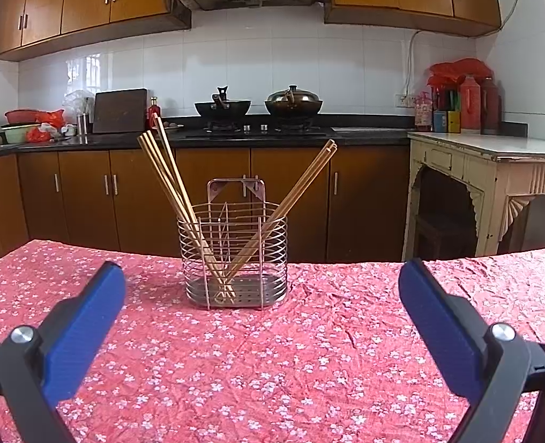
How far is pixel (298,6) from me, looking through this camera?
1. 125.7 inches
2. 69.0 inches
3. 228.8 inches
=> 2. 69.0 inches
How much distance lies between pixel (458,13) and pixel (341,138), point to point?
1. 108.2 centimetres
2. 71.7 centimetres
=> 1. 108.2 centimetres
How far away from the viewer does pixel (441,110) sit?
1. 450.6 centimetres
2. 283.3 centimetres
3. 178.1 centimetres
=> 3. 178.1 centimetres
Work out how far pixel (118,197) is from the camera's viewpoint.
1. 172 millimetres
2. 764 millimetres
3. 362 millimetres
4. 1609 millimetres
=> 4. 1609 millimetres
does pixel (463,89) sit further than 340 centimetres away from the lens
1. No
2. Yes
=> 1. No
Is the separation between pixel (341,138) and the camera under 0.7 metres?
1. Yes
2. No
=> 2. No
